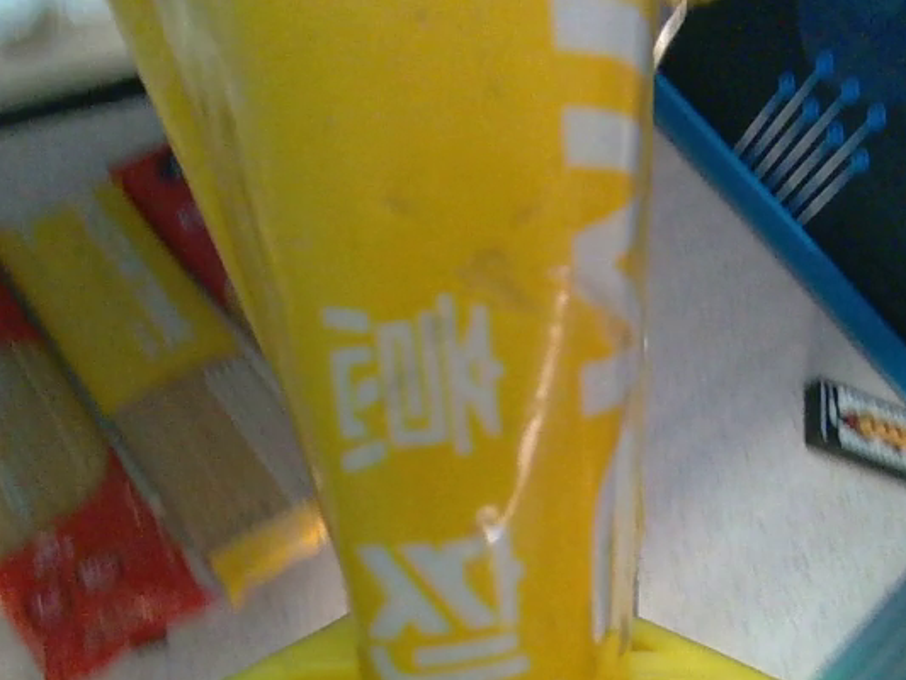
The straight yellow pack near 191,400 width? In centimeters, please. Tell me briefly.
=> Probably around 8.7 centimeters.
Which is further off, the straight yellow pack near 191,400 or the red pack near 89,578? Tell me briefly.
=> Looks like the straight yellow pack.
